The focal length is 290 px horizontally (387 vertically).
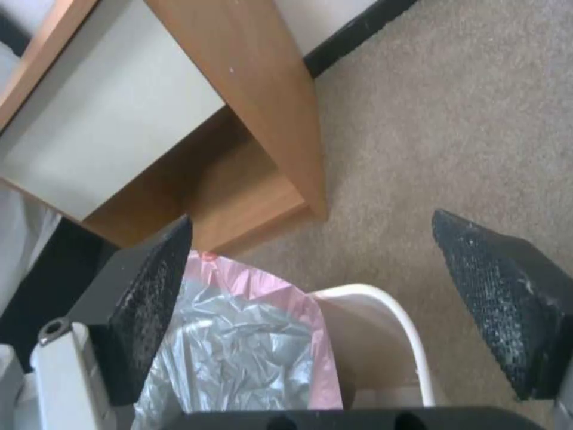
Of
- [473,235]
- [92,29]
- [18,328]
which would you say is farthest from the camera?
[18,328]

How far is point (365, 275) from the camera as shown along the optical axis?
511 millimetres

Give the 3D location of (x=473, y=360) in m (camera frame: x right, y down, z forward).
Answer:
(0.259, 0.146, 0.392)

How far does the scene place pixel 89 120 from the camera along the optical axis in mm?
393

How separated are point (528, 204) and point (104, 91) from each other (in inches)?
23.44

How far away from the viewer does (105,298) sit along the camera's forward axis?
3.04 inches

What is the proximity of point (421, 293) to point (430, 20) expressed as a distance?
460 mm

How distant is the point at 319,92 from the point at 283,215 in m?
0.291

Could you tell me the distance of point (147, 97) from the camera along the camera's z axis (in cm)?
37.6

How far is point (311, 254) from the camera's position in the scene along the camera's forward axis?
23.06 inches

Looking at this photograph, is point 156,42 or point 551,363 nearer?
point 551,363

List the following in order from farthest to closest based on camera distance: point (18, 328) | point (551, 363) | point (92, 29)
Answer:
point (18, 328) → point (92, 29) → point (551, 363)

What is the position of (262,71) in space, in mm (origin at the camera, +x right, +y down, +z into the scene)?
(-39, -186, 484)

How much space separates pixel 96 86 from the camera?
0.360 meters

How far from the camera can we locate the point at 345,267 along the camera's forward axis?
0.536m

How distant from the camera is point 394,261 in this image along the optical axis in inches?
19.34

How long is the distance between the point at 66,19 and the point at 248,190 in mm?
402

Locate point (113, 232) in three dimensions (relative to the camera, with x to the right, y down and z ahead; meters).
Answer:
(-0.363, 0.022, 0.605)

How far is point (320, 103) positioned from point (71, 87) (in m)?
0.513

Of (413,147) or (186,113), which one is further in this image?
(413,147)

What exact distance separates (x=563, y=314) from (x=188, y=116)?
40.9 cm

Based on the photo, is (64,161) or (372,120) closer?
(64,161)

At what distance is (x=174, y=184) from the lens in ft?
2.583
